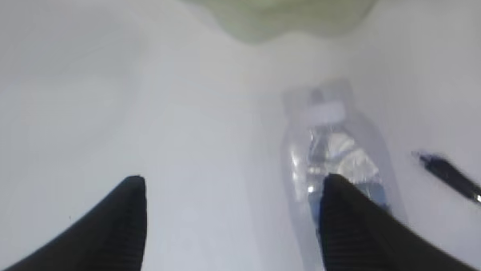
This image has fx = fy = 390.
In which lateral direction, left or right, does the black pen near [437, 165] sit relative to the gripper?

right

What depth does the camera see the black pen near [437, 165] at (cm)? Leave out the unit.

32.7

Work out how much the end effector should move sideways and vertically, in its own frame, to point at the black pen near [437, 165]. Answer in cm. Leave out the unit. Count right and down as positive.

[17.1, 9.5]

